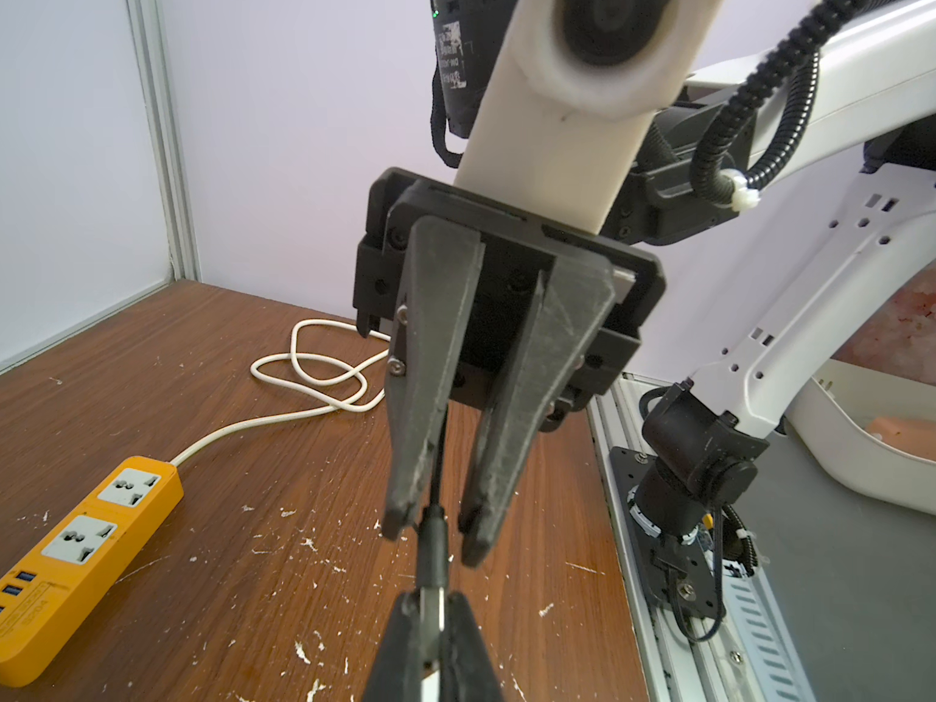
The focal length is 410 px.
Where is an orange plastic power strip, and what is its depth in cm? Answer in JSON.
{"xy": [13, 632], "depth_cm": 25.3}
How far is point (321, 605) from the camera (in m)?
0.322
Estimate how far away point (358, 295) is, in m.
0.151
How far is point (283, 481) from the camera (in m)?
0.410
